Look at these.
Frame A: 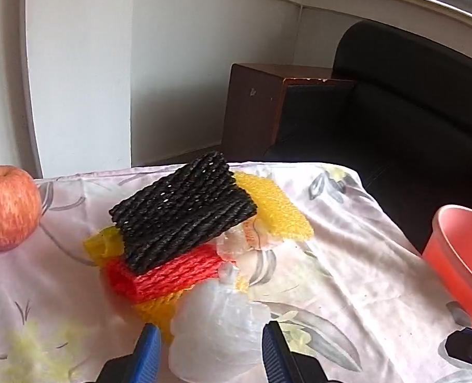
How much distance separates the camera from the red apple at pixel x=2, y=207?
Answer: 22.2 cm.
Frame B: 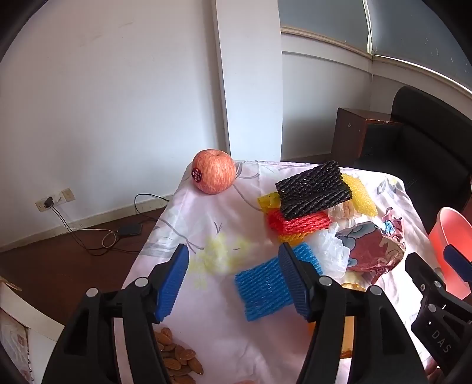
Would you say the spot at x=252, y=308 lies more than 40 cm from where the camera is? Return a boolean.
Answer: False
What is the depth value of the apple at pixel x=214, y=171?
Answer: 30.0 cm.
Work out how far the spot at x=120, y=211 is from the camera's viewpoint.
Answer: 96.8 cm.
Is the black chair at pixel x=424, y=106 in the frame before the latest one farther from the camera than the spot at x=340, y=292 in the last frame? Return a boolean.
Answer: True
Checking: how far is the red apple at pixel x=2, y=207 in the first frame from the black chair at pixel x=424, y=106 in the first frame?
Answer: 121.3 cm.
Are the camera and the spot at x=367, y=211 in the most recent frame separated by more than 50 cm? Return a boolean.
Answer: False
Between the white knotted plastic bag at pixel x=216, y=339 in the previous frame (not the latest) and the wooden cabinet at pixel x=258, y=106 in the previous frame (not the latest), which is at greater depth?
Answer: The wooden cabinet.
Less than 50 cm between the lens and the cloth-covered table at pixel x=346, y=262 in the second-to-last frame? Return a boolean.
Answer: True
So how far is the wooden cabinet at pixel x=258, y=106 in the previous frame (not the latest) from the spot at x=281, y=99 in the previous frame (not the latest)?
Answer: 7.5 cm.
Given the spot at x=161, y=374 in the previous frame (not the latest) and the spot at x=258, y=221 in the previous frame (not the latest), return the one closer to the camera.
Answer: The spot at x=161, y=374 in the previous frame (not the latest).
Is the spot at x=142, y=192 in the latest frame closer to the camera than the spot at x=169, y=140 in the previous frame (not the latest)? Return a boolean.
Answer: True
